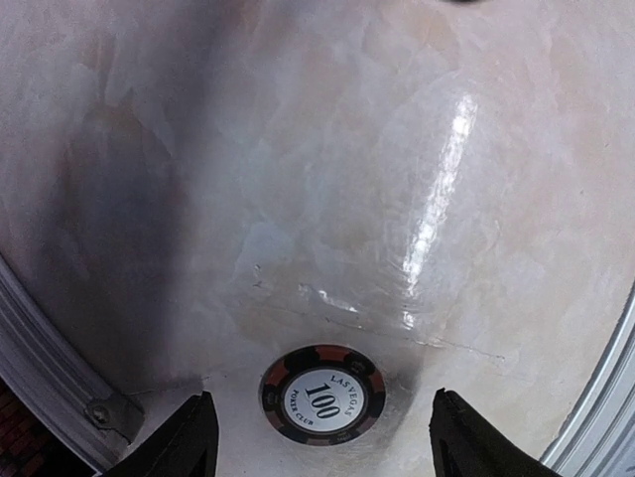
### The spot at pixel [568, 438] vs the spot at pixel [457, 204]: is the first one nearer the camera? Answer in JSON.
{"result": false}

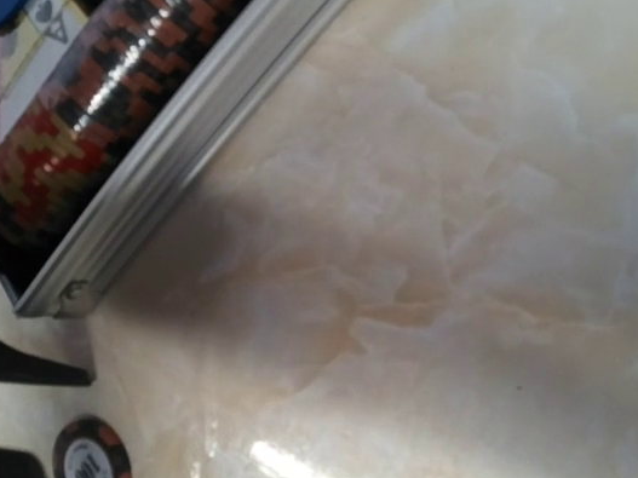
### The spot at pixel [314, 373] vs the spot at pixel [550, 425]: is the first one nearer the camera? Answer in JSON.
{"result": false}

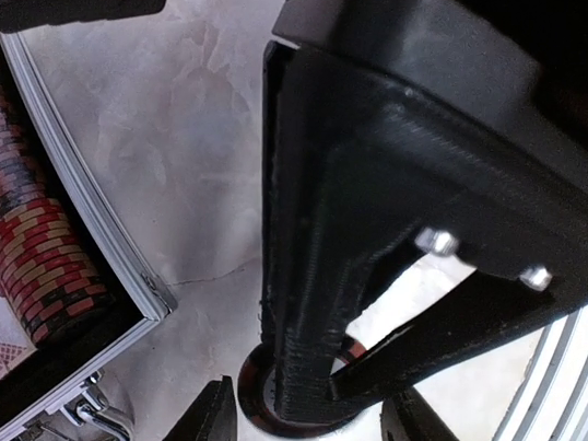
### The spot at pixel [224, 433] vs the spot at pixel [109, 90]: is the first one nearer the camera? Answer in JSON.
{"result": true}

